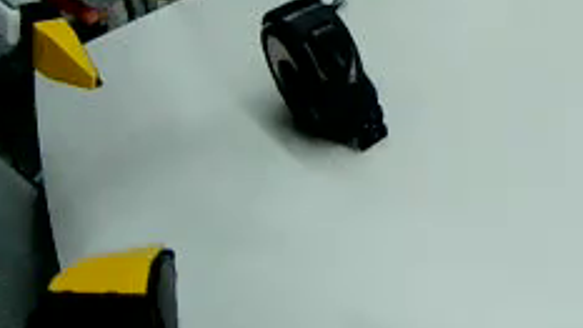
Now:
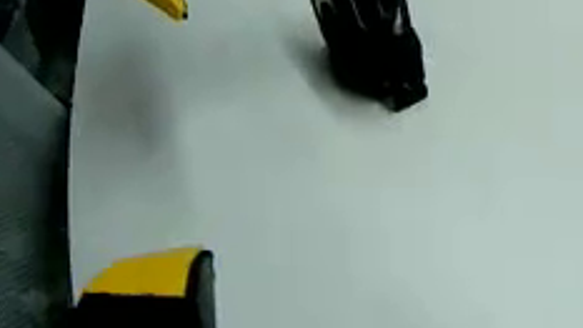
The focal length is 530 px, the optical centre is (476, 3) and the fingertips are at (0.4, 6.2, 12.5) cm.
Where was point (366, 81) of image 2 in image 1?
[331, 126]
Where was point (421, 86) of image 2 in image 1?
[381, 127]
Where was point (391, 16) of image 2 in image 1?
[347, 65]
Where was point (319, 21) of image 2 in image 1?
[275, 78]
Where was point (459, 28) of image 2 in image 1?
[404, 74]
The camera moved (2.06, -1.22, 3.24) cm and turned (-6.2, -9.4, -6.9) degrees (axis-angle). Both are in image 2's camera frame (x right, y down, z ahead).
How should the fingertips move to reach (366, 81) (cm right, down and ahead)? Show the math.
In image 1: (331, 126)
Lens distortion: too large to triangulate
Depth ≈ 31.9 cm
Right of the camera ≈ -6.8 cm
Down from the camera ≈ 4.8 cm
From the fingertips = (right, down, depth) - fingertips = (-6.8, 4.8, 31.9) - (0.4, 6.2, 12.5) = (-7.2, -1.4, 19.4) cm
Between the fingers? no
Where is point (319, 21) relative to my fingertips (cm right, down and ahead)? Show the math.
In image 1: (275, 78)
Lens distortion: too large to triangulate
Depth ≈ 35.0 cm
Right of the camera ≈ -10.7 cm
Down from the camera ≈ 1.2 cm
From the fingertips = (right, down, depth) - fingertips = (-10.7, 1.2, 35.0) - (0.4, 6.2, 12.5) = (-11.1, -5.0, 22.5) cm
Between the fingers? no
